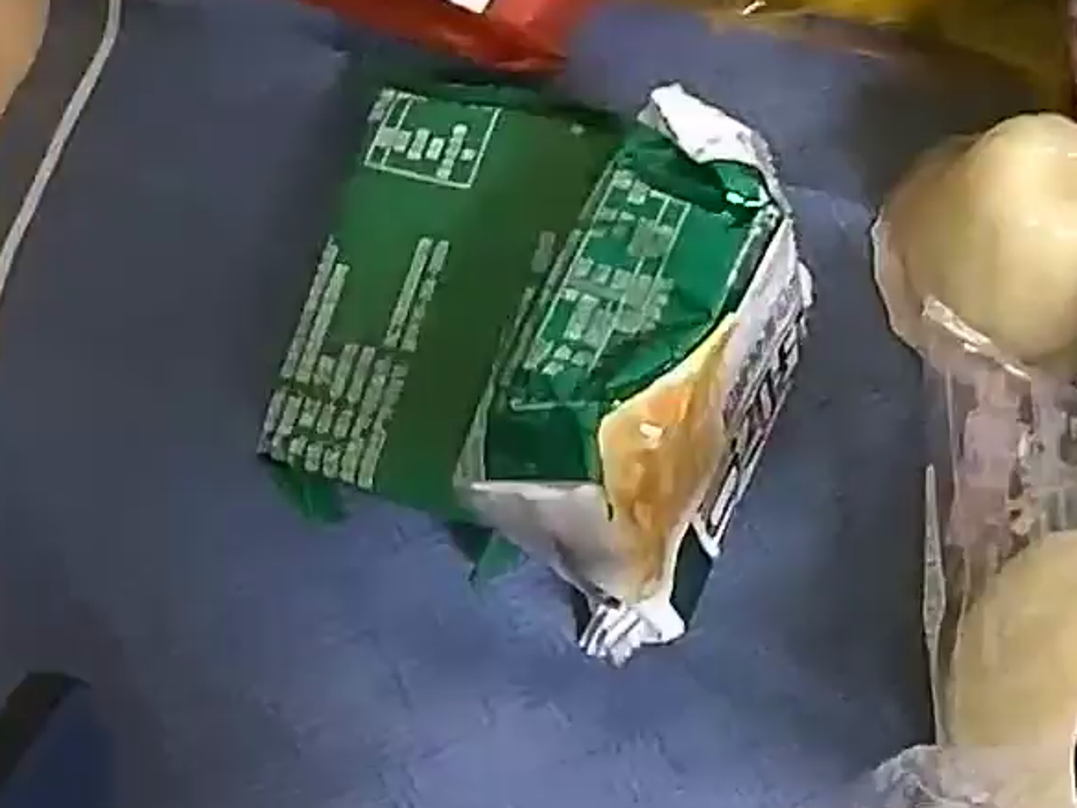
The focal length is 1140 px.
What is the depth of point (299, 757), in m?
0.175
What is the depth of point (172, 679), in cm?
18.0
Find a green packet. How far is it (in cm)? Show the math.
Pixel: (642, 377)
Endpoints: (557, 568), (748, 132)
Size in pixels = √((748 - 557)² + (568 - 132)²) = 476 px
Physical size ≈ 6.2 cm
Distance = focal length × physical size / size in pixels = 1140 × 6.2 / 476 = 14.8 cm
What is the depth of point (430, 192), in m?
0.179
